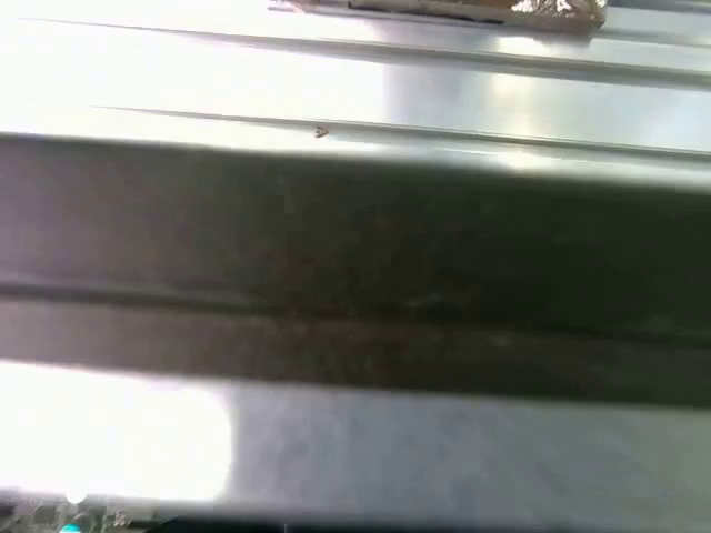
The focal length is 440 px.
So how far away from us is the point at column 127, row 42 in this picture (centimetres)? roughly 20.6 cm
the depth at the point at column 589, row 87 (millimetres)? roughly 210 mm
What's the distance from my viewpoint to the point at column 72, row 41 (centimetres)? roughly 20.5 cm
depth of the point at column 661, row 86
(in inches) roughly 8.3 in
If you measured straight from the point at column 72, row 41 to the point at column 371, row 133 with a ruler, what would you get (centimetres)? roughly 14.7 cm
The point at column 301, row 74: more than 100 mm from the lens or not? yes
